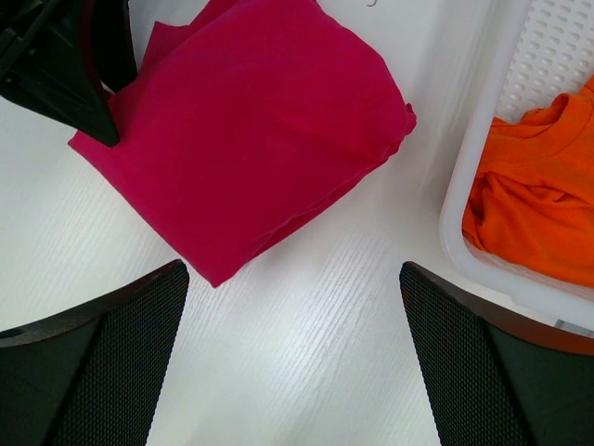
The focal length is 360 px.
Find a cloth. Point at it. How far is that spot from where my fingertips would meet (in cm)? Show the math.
Where the fingertips would meet: at (291, 266), depth: about 14.9 cm
Cloth: at (258, 111), depth: about 28.1 cm
Ahead = object depth - fingertip depth = 28.1 - 14.9 = 13.2 cm
Right of the fingertips: about -2.8 cm
Down from the fingertips: about -10.4 cm
Total distance = sqrt(ahead^2 + right^2 + down^2) = sqrt(13.2^2 + (-2.8)^2 + (-10.4)^2) = 17.0 cm
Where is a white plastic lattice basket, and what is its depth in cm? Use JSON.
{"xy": [545, 53], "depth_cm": 31.6}
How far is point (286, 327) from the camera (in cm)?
32.6
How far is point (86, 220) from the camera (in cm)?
32.4
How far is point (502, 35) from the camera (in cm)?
23.3
